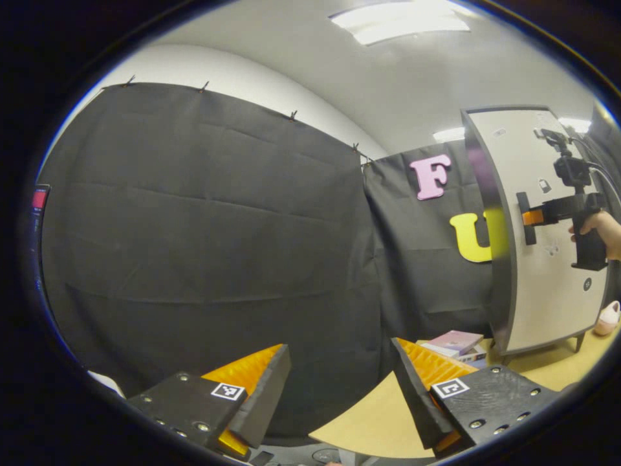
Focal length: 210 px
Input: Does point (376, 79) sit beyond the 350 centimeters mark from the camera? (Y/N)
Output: N
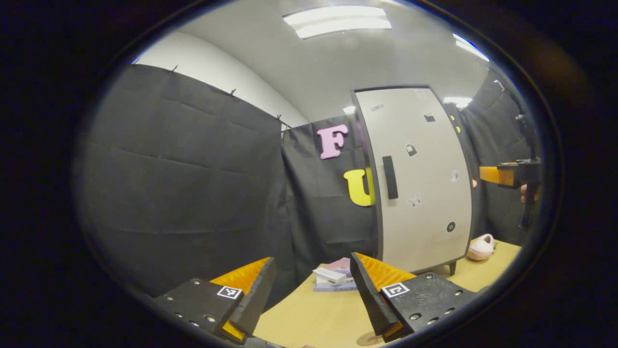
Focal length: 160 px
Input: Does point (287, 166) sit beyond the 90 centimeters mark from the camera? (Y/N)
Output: Y
